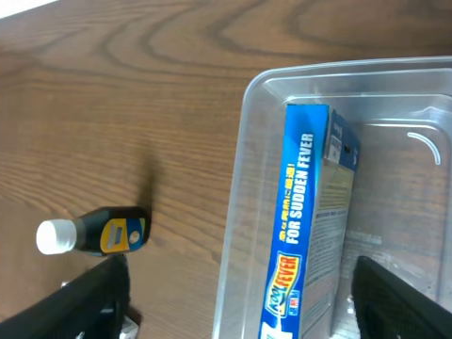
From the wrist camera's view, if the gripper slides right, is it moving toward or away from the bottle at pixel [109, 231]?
away from
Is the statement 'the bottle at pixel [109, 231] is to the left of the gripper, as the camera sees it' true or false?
true
